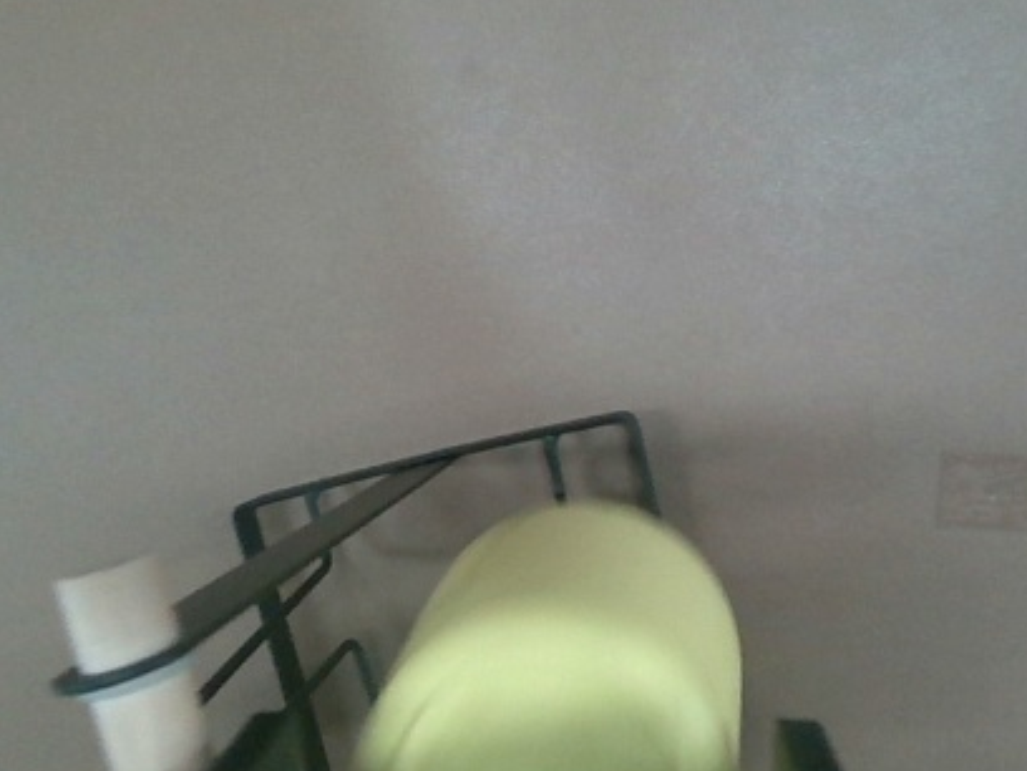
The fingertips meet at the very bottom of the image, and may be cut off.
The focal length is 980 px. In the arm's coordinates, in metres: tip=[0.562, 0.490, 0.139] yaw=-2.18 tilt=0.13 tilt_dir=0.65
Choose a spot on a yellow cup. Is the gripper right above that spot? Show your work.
Yellow cup: pixel (555, 729)
Going straight down, the gripper lands at: (543, 754)
Gap right in the picture ~ 0.005 m
Gap up in the picture ~ 0.009 m
Picture right, in the arm's axes = (cos(yaw), sin(yaw)) = (cos(-2.18), sin(-2.18)) = (-0.572, -0.820)
Picture up, in the arm's axes = (-sin(yaw), cos(yaw)) = (0.820, -0.572)
Move = gap right * picture right + gap up * picture up = 0.005 * (-0.572, -0.820) + 0.009 * (0.820, -0.572) = (0.005, -0.009) m
Target = tip + move = (0.562, 0.490) + (0.005, -0.009) = (0.567, 0.481) m
Length of the move = sqrt(0.005**2 + (-0.009)**2) = 0.010 m
Lined up (within 0.02 m)? 0.010 < 0.02, so yes
